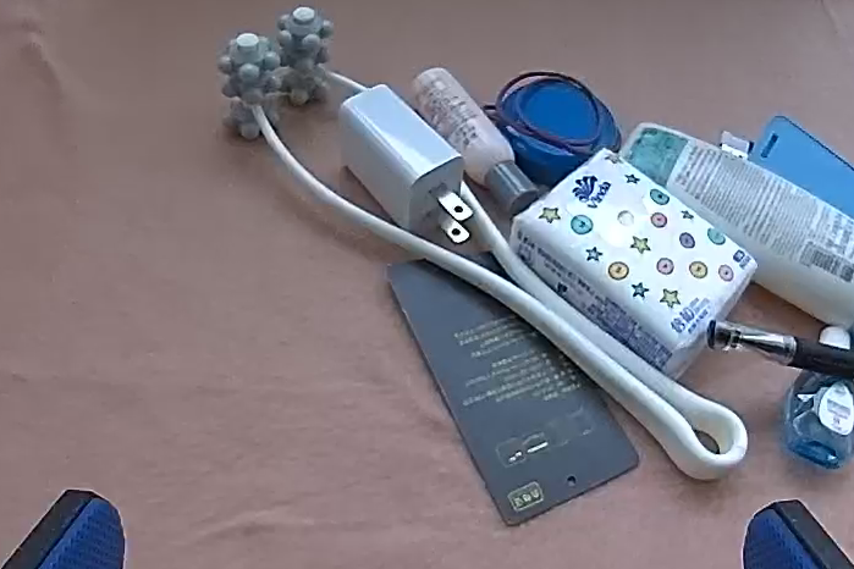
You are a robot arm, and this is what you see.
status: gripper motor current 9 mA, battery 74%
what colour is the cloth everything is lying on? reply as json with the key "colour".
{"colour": "pink"}
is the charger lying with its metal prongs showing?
yes, its two metal prongs are in plain view.
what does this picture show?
a bunch of everyday items like bottles, a tissue pack, a charger, a pen and a knobbly massage roller lying on a pinkish cloth, with two blue gripper tips at the bottom.
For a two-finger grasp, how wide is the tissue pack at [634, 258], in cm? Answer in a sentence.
To fit around the tissue pack at [634, 258], the fingers should spread 7.5 cm.
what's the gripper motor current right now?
9 mA
